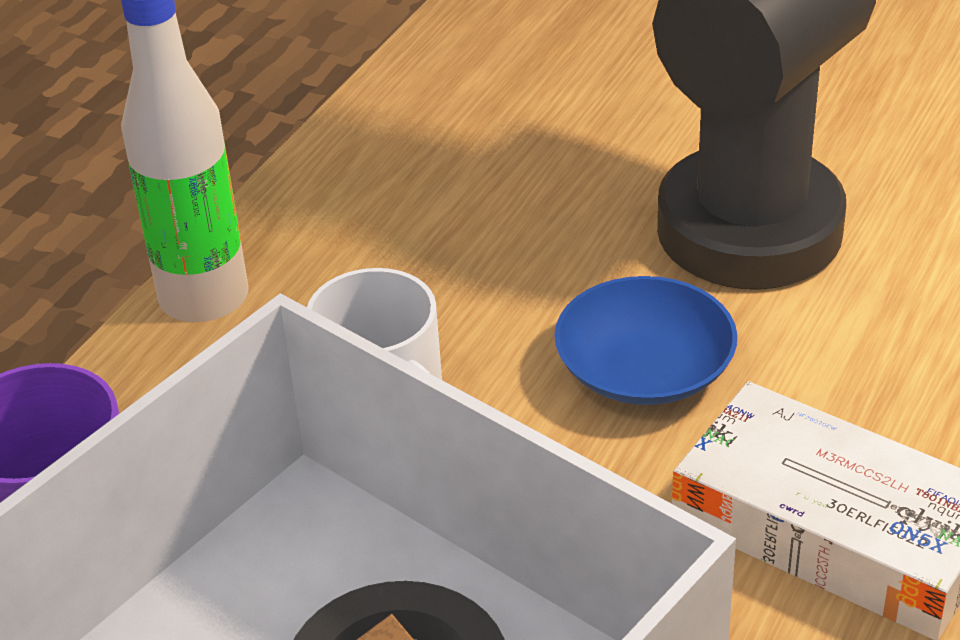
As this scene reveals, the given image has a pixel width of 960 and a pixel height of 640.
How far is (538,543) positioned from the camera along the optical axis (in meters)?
0.955

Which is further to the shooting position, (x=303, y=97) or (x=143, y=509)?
(x=303, y=97)

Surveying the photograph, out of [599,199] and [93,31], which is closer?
[599,199]

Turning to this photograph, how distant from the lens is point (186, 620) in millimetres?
980

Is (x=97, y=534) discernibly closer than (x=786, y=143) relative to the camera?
Yes

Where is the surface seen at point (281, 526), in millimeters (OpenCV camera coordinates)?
(-113, 118, 1029)

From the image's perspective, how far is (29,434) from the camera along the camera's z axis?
1012 millimetres

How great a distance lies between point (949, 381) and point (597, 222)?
265mm

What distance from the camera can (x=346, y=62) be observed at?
2.656 metres

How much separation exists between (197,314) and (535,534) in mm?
323

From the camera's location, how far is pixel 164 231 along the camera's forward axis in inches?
44.21

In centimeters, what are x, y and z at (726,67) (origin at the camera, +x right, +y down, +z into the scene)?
(14.7, -15.0, 107.5)

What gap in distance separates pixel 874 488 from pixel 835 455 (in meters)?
0.031

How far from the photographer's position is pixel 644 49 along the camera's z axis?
1.388 meters

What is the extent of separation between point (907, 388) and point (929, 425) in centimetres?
3.3

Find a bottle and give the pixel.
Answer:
(180, 172)

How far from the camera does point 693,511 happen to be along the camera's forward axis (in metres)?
1.007

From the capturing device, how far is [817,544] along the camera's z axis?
961mm
